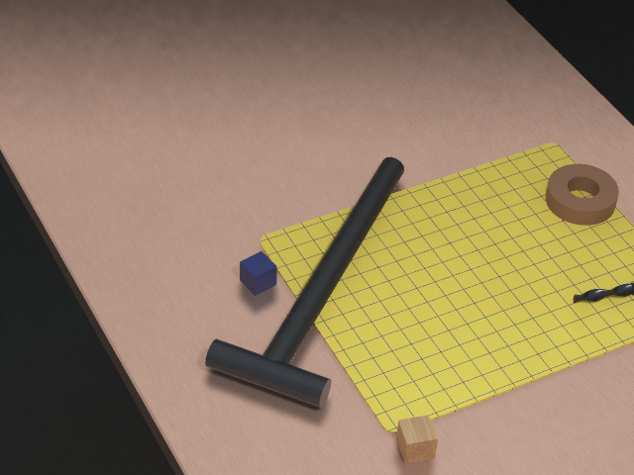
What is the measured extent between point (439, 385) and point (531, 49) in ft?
1.695

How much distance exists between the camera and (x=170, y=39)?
1715mm

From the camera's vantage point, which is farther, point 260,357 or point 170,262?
point 170,262

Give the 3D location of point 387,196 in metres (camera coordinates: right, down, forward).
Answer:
(0.070, -0.041, 1.520)

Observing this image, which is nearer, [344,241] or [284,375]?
[284,375]

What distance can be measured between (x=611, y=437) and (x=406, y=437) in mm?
185

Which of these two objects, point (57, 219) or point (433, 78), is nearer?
point (57, 219)

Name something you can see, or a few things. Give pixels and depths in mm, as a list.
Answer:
- cube [416,438]: 1288 mm

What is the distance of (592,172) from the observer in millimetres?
1547

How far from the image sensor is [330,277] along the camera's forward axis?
1.425 m

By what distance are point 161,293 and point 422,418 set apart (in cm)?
28.7

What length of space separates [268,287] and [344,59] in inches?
14.29

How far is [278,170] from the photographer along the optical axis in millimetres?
1564

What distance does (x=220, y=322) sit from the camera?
55.55 inches

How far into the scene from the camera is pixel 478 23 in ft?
5.768

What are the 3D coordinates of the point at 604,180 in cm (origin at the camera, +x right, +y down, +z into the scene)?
(28.9, -5.7, 153.9)

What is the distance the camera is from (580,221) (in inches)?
59.64

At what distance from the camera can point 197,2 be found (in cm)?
176.7
